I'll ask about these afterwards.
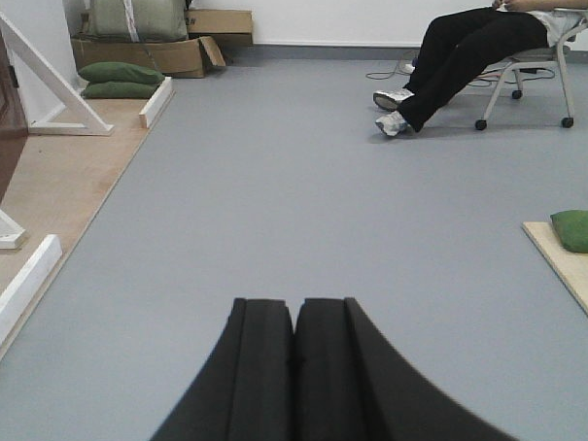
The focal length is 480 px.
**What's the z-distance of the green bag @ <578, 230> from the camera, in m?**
Approx. 1.67 m

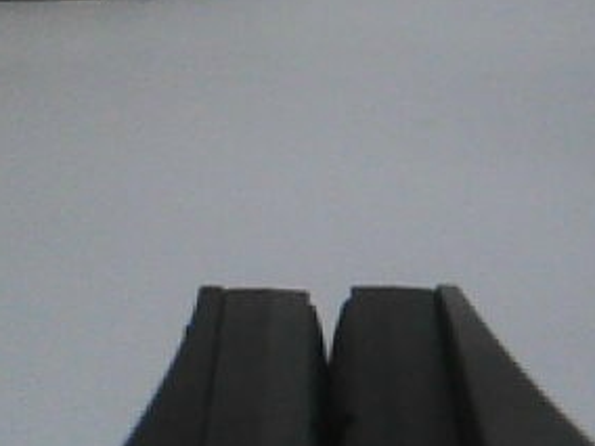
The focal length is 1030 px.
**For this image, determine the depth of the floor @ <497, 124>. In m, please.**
Approx. 1.77 m

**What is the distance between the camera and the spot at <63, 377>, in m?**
Approx. 1.33 m

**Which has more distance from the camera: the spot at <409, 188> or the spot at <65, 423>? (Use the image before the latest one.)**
The spot at <409, 188>

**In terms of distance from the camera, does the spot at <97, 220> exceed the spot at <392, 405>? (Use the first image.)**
Yes

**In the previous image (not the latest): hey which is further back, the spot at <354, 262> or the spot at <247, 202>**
The spot at <247, 202>

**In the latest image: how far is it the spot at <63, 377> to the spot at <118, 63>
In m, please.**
Approx. 0.78 m

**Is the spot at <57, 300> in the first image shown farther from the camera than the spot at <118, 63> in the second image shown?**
No

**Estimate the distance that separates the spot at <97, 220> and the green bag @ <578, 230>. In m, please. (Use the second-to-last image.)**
Approx. 1.71 m

